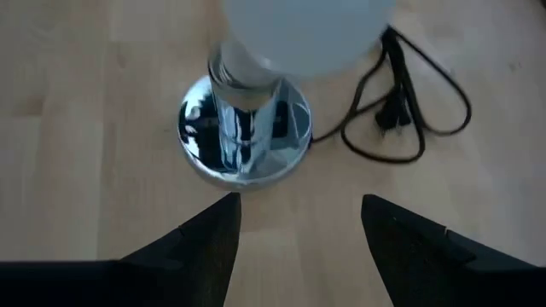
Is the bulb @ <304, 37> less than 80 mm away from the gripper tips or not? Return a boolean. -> True
